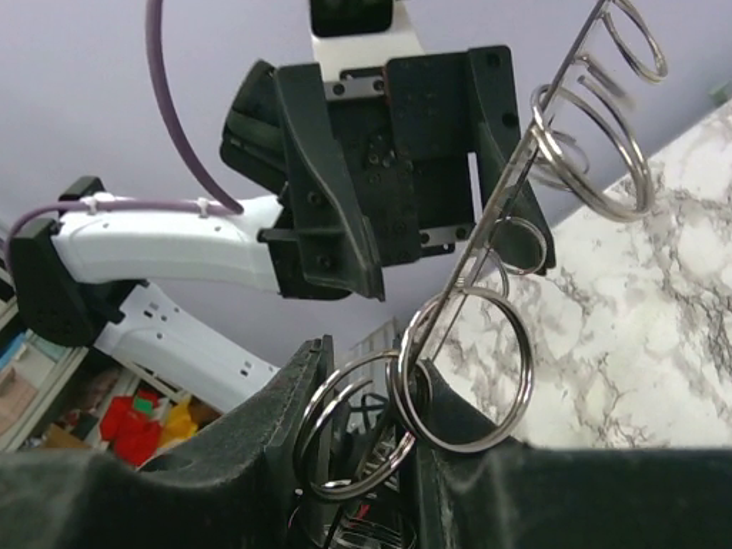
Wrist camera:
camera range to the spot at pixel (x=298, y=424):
8.9 centimetres
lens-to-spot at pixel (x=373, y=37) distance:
28.3 centimetres
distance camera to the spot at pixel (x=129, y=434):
240.3 centimetres
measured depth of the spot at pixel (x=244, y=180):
74.2 centimetres
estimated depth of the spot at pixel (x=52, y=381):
241.2 centimetres
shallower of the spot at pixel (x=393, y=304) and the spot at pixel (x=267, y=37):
the spot at pixel (x=267, y=37)
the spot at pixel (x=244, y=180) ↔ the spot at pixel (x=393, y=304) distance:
29.2 centimetres
